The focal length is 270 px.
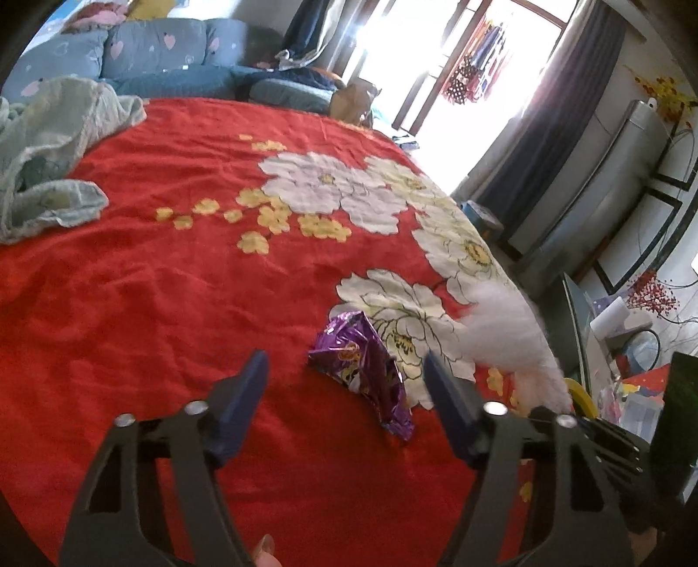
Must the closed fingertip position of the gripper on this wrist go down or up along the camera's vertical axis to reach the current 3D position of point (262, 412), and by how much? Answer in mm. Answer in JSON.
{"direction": "down", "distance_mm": 23}

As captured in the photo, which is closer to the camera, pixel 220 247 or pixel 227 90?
pixel 220 247

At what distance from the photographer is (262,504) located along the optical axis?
0.260ft

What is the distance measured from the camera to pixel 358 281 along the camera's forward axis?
0.622 ft

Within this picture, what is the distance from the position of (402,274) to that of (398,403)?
0.12m

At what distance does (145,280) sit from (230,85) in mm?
2057

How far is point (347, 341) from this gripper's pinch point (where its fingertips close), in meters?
0.009

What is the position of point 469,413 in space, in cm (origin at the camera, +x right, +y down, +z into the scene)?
(3.9, 4.0, 7.2)

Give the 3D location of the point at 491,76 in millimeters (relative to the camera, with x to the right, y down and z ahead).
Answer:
(1414, -2053, 1728)

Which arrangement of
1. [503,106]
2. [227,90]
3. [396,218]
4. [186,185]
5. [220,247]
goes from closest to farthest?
[220,247] → [186,185] → [396,218] → [227,90] → [503,106]

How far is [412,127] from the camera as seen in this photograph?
2084 mm

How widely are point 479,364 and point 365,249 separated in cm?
12.7

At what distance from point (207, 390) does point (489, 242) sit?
1.93m

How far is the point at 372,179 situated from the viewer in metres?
0.32

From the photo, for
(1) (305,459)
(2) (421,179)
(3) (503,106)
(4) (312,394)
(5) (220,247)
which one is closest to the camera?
(1) (305,459)

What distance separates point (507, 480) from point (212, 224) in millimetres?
205

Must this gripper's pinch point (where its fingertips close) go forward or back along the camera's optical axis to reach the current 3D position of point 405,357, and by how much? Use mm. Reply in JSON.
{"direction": "forward", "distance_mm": 30}

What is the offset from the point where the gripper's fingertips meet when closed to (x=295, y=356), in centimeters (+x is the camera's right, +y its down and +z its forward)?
(-2.6, 0.2, 0.4)

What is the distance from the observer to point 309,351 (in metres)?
0.13

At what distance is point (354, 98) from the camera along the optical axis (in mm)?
773

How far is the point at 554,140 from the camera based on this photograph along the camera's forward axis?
4.050ft

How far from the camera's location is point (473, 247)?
28.9cm

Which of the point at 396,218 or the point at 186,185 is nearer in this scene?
the point at 186,185

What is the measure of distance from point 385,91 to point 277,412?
2.73 meters

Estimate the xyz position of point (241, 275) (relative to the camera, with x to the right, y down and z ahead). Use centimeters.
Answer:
(-6.3, -0.7, 15.3)

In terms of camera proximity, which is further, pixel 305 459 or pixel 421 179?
pixel 421 179

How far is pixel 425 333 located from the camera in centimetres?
18.0
